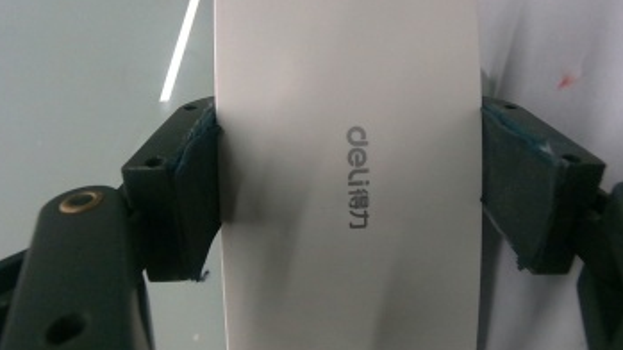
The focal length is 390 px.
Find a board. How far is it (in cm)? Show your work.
Location: (347, 41)
Opposite edges: (222, 148), (479, 148)
Span in pixels = 479 - 222 = 257 px
Real span ≈ 5.7 cm
Depth = focal length · real span / span in pixels = 390 · 5.7 / 257 = 8.6 cm
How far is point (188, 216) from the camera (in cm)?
6.7
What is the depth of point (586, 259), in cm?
6.2
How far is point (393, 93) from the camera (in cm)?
8.3
